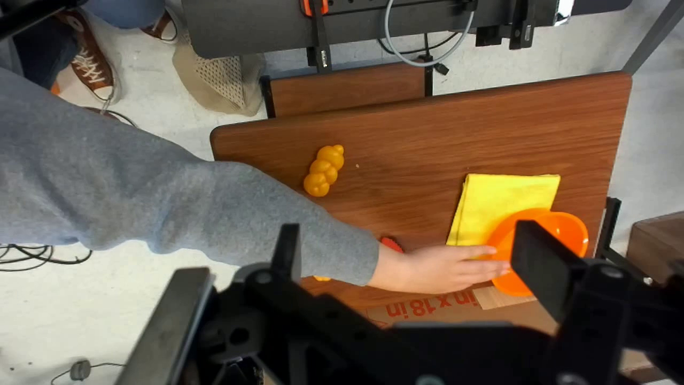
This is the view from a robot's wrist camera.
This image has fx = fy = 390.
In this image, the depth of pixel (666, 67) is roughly 140.0 centimeters.
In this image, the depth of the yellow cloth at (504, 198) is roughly 63.0 centimeters.
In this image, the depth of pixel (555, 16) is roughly 53.6 centimeters.
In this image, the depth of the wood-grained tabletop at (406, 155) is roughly 58.0 centimeters.
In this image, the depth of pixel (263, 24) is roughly 50.4 centimeters.
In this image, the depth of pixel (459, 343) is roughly 9.1 centimeters.
